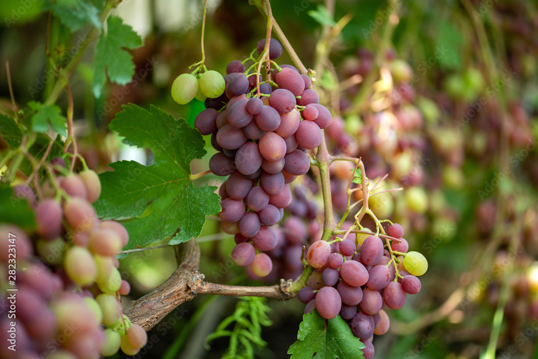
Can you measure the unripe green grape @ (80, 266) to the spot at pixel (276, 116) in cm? around 15.4 cm
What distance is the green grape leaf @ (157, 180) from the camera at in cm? around 40.4 cm
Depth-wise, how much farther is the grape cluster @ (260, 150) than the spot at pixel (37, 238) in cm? around 7.2 cm
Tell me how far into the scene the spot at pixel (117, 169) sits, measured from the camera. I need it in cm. around 39.0 cm
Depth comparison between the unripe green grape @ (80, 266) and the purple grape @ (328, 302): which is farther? the purple grape
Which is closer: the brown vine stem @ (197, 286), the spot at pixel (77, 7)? the spot at pixel (77, 7)
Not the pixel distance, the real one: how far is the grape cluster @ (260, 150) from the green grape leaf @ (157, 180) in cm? around 9.9 cm
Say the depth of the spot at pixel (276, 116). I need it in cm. around 34.2 cm
